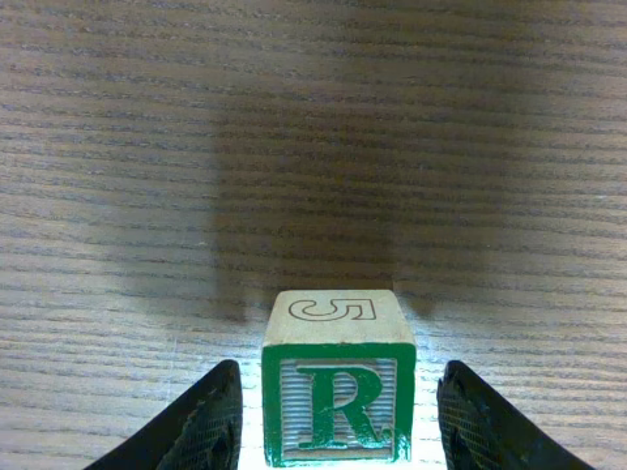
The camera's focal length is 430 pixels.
**Compute the depth of the spot at pixel [463, 123] in camera coordinates.
(1) 10 centimeters
(2) 6 centimeters
(3) 3 centimeters**
1

**Give an estimate of the distance between the spot at pixel [527, 157] and the spot at pixel [323, 125].
(1) 8 centimeters
(2) 5 centimeters**
2

**how far away is the spot at pixel [114, 240] from the spot at pixel [77, 316]
(1) 2 centimeters
(2) 1 centimeter**
1

**Is it more than 20 centimeters from the camera to the spot at pixel [77, 316]?
(1) Yes
(2) No**
2

**what depth is the spot at pixel [323, 125] at
(1) 15 centimeters
(2) 10 centimeters**
2

